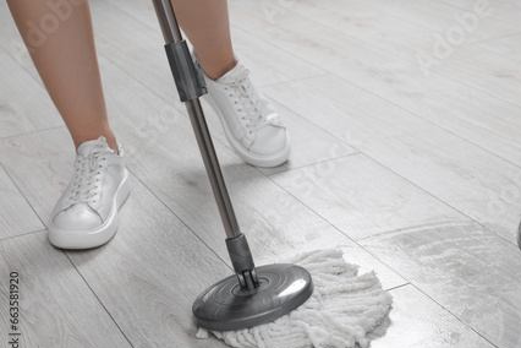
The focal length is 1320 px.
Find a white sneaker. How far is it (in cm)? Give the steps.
Position in the image: (91, 199)
Edge pixels: (71, 248), (118, 145)
Apparent span = √((118 − 71)² + (248 − 145)²) = 113 px
Real span ≈ 20.8 cm
Distance from the camera = focal length × real span / apparent span = 1320 × 20.8 / 113 = 243.0 cm
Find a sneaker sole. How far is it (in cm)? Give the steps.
Position in the image: (245, 151)
Edge pixels: (204, 99), (278, 166)
Apparent span = √((278 − 204)² + (166 − 99)²) = 100 px
Real span ≈ 19.8 cm
Distance from the camera = focal length × real span / apparent span = 1320 × 19.8 / 100 = 261.4 cm
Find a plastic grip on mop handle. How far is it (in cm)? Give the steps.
Position in the image: (185, 71)
Edge pixels: (174, 43), (196, 98)
Apparent span = √((196 − 174)² + (98 − 43)²) = 59 px
Real span ≈ 8.7 cm
Distance from the camera = focal length × real span / apparent span = 1320 × 8.7 / 59 = 194.6 cm
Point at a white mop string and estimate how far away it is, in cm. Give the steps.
Position in the image: (318, 317)
Edge pixels: (235, 347), (379, 283)
Apparent span = √((379 − 235)² + (347 − 283)²) = 158 px
Real span ≈ 24.5 cm
Distance from the camera = focal length × real span / apparent span = 1320 × 24.5 / 158 = 204.7 cm
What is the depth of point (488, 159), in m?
2.61
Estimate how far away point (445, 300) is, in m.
2.13
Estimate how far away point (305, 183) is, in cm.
257.2
